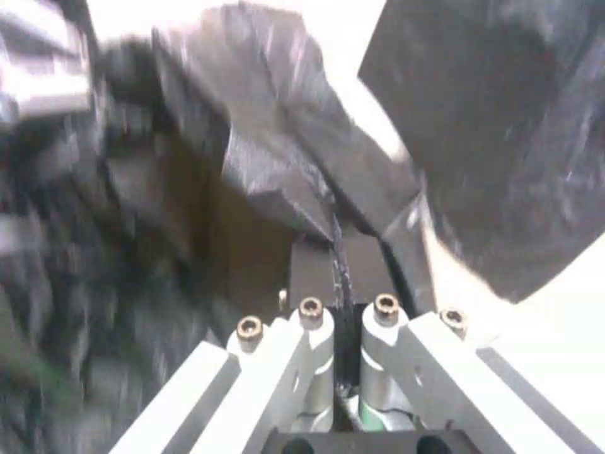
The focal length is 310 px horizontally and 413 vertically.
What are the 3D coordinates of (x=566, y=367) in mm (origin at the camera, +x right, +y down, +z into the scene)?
(323, 130, 372)

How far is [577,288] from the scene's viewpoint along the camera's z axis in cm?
34.5

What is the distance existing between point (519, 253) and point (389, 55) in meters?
0.24

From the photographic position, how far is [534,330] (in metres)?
0.38

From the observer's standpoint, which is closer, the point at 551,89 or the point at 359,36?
the point at 551,89

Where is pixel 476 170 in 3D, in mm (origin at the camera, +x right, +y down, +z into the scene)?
(201, -49, 354)

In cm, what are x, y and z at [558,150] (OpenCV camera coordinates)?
(26.0, -5.9, 30.9)

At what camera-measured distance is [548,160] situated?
1.036 feet

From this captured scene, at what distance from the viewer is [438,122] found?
0.36 meters

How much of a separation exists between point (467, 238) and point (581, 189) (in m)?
0.12

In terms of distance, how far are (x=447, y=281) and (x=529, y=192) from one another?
13.8cm

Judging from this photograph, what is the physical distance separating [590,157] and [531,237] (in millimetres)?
81

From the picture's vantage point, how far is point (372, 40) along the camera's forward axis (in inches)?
14.93

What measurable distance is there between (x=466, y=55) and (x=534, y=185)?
129 millimetres

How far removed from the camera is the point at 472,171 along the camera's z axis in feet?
1.17

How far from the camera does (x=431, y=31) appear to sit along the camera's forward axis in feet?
1.11

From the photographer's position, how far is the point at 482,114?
0.33 metres

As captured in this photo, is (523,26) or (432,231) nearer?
(523,26)

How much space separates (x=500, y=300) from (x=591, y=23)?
0.803 feet

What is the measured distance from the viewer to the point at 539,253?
351 millimetres
